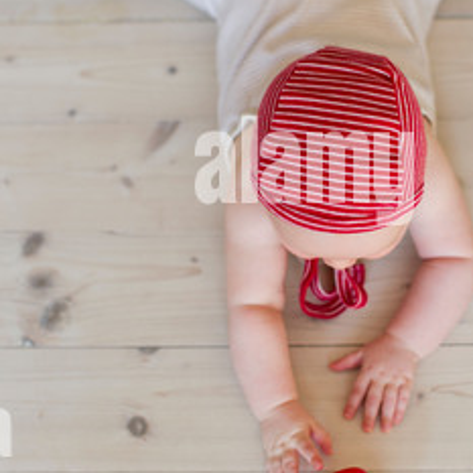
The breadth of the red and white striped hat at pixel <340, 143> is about 6 inches.
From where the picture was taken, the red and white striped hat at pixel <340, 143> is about 42 inches away.
